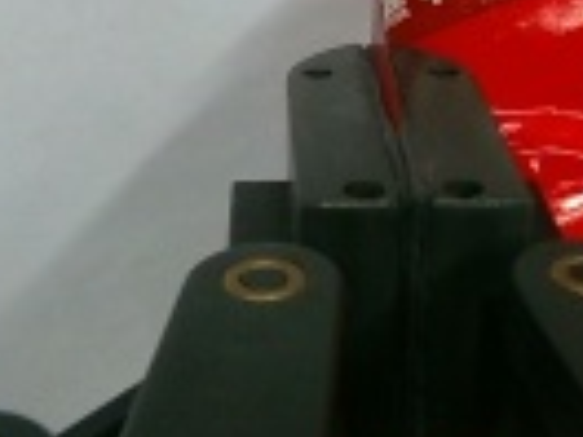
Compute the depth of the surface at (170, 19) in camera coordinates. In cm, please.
That's 11.5 cm.
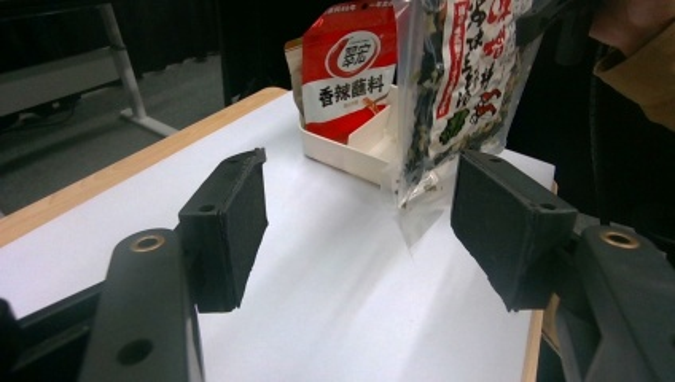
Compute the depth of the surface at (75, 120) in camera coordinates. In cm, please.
That's 182.1 cm.
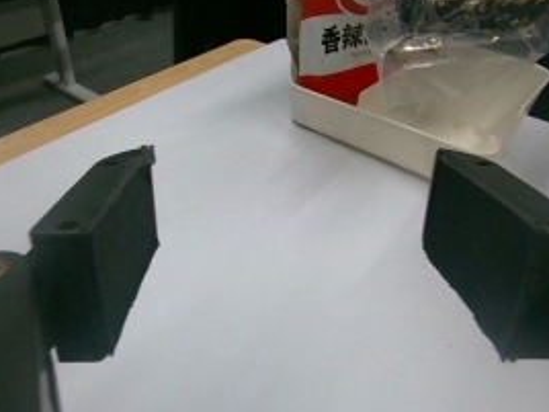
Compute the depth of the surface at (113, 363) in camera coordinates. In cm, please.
That's 27.0 cm.
